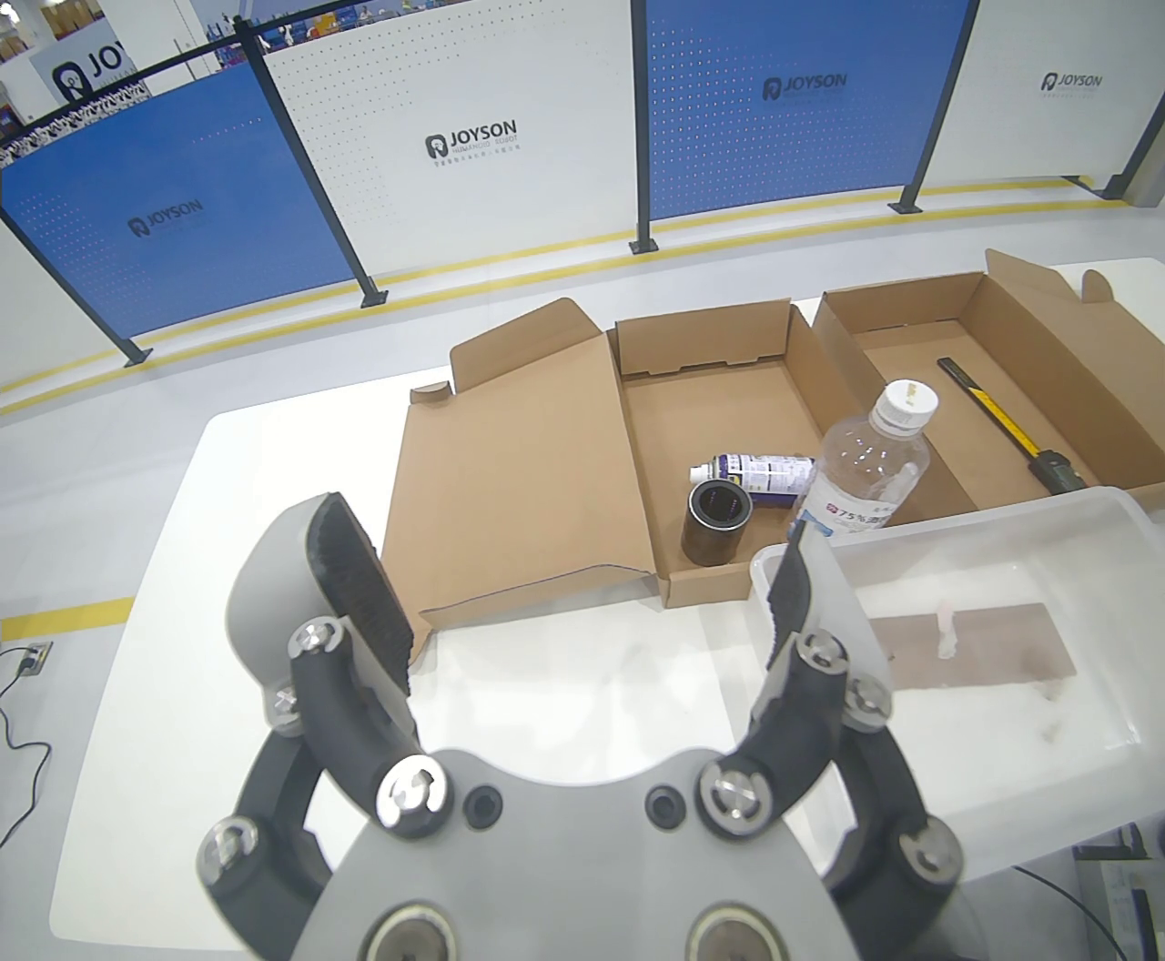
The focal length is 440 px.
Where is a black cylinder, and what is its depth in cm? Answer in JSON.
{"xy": [717, 509], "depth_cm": 37.2}
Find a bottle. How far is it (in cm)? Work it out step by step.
Position in the image: (871, 461)
Opposite edges: (826, 433), (916, 482)
Size in the image = sqrt((916 - 826)^2 + (482 - 433)^2) = 102 px
Real size ≈ 6.4 cm
Distance = focal length * real size / size in the image = 440 * 6.4 / 102 = 27.6 cm
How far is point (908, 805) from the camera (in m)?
0.067
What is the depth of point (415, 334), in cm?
209.0
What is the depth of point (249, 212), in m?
1.937
